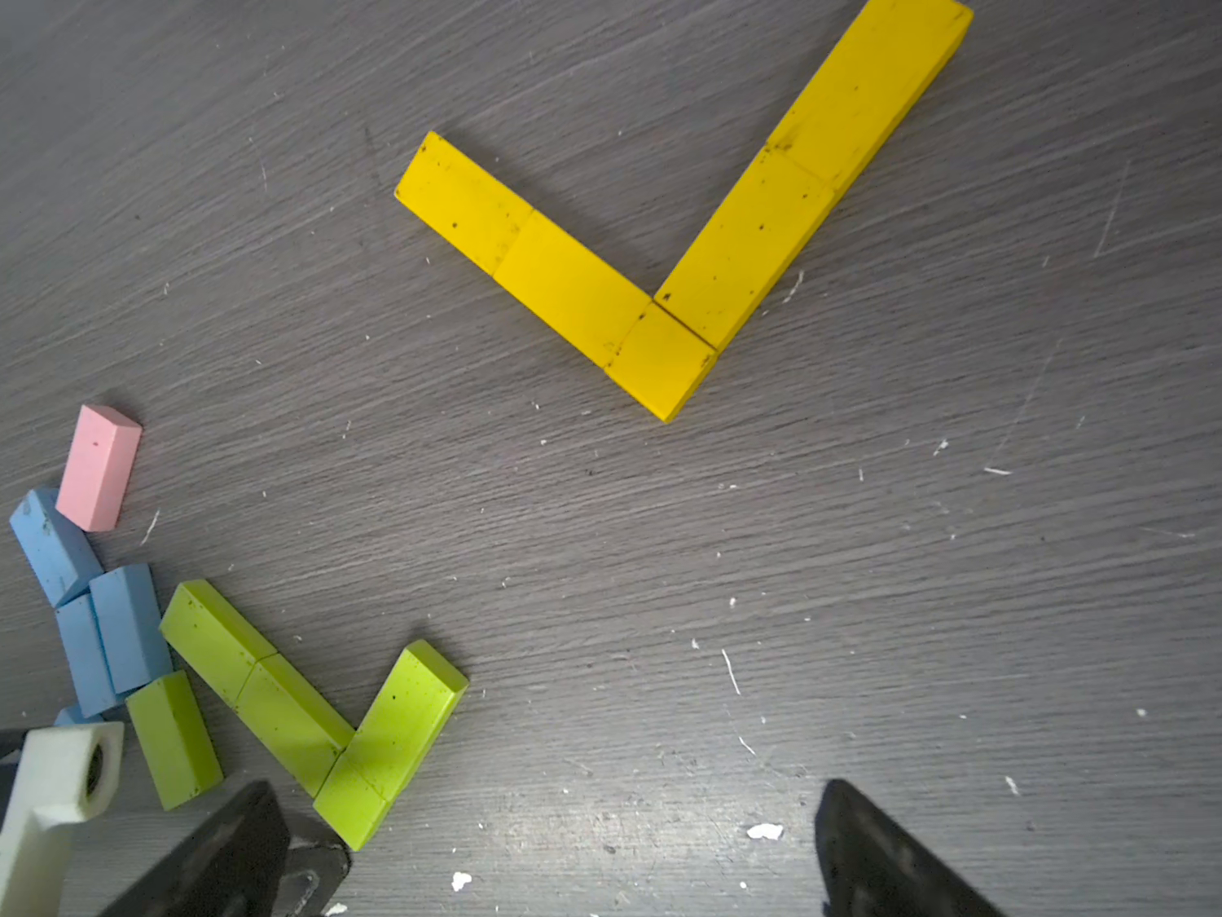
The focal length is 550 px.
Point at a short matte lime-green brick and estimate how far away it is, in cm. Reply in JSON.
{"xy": [283, 707], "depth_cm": 26.4}
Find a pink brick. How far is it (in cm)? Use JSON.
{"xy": [104, 446], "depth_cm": 30.0}
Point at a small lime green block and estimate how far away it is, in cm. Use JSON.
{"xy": [164, 711], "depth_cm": 29.3}
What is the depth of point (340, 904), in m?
0.274
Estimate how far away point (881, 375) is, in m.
0.192
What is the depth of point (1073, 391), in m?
0.174
